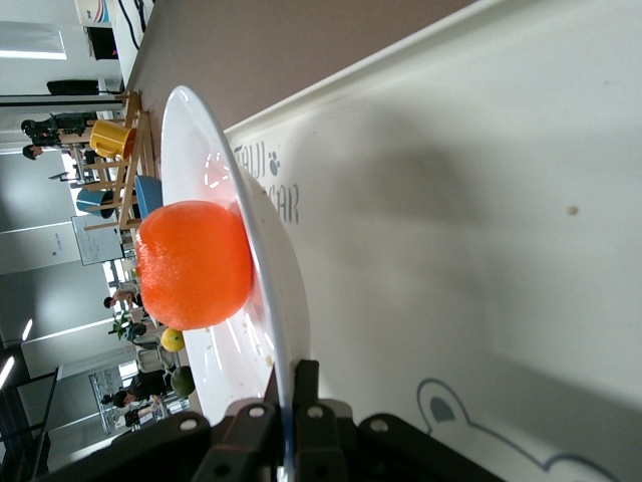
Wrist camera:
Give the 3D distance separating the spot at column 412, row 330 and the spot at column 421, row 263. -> I'd say 1.5in.
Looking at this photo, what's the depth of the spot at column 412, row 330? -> Its depth is about 7.5in.
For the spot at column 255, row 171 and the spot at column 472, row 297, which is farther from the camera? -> The farther one is the spot at column 255, row 171.
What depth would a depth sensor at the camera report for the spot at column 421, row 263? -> 6.9in or so.
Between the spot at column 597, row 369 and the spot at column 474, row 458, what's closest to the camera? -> The spot at column 597, row 369 is nearer the lens.
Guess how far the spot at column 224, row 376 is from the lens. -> About 10.2in from the camera.
